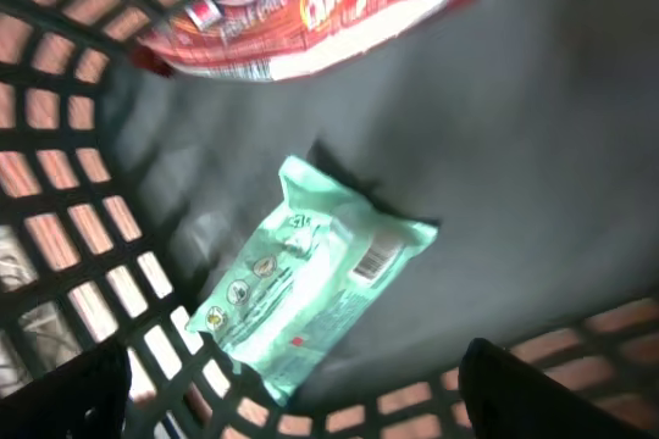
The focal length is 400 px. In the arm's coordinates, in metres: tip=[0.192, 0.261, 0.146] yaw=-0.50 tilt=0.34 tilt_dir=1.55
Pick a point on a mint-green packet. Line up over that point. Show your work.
Mint-green packet: pixel (327, 251)
Going straight down, the gripper lands at: (323, 261)
Gap right in the image ≈ 0.002 m
Gap up in the image ≈ 0.005 m
Image right, in the arm's axes = (cos(yaw), sin(yaw)) = (cos(-0.50), sin(-0.50)) = (0.878, -0.479)
Image up, in the arm's axes = (-sin(yaw), cos(yaw)) = (0.479, 0.878)
Move = gap right · image right + gap up · image up = 0.002 · (0.878, -0.479) + 0.005 · (0.479, 0.878) = (0.004, 0.003) m
Target = tip + move = (0.192, 0.261) + (0.004, 0.003) = (0.196, 0.264) m
Length of the move = √(0.004² + 0.003²) = 0.005 m
Lined up to begin with (within 0.02 m)? 0.005 < 0.02, so yes
